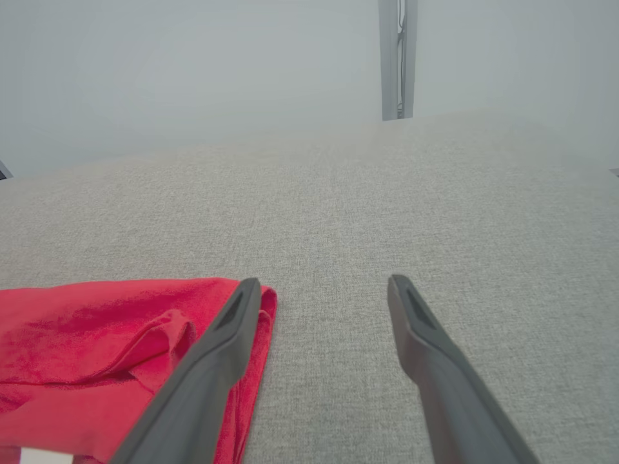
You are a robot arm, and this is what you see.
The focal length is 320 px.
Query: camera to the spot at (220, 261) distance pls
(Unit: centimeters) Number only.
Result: 22.4
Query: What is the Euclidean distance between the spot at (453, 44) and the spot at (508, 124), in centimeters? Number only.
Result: 34.6
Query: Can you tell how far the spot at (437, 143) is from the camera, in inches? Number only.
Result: 13.1
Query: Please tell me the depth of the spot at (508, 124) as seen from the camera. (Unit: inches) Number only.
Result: 13.9
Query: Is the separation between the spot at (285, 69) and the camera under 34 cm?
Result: No
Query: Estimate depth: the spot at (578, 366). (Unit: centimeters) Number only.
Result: 13.8
